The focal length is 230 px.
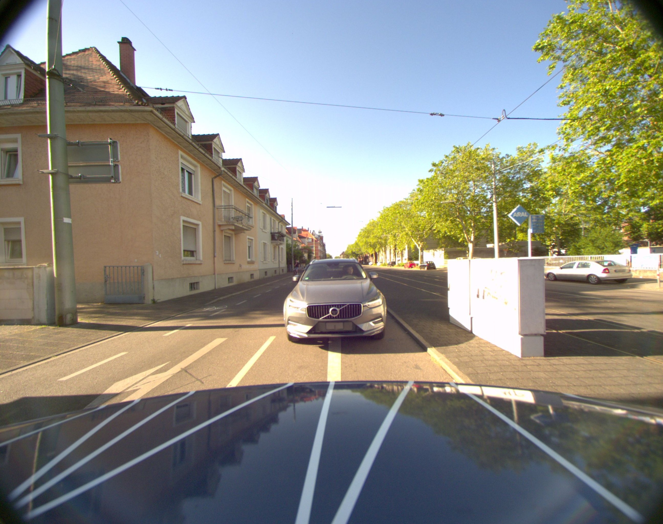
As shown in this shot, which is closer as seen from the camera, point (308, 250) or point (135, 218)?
point (135, 218)

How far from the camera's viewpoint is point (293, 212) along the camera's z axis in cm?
3868

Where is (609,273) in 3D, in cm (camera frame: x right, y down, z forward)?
(1569, 51, 1318)

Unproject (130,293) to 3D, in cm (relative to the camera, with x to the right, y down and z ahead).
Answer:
(-799, 113, 919)

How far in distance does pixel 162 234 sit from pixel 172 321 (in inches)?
178

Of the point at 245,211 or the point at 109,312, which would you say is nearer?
the point at 109,312

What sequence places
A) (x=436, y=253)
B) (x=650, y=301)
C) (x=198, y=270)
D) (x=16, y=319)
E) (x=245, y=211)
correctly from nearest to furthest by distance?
1. (x=16, y=319)
2. (x=650, y=301)
3. (x=198, y=270)
4. (x=245, y=211)
5. (x=436, y=253)

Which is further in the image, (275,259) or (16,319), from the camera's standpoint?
(275,259)

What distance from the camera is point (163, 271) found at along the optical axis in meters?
9.88

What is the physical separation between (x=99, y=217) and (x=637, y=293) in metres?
23.3

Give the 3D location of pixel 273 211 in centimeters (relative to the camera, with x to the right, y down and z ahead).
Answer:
(-658, -588, 2568)

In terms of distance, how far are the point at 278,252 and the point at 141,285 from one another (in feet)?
67.8

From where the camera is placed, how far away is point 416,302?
841cm

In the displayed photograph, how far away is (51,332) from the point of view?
5.78 metres

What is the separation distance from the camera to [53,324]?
5.97 metres

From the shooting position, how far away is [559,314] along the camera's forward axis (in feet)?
20.6

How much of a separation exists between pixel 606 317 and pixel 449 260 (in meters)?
36.5

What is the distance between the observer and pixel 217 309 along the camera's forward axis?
9.12m

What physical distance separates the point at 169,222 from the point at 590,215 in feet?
190

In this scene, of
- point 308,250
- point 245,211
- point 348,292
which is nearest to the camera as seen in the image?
point 348,292

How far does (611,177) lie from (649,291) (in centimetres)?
605

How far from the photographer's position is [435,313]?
6695 mm

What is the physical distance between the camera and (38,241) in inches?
364
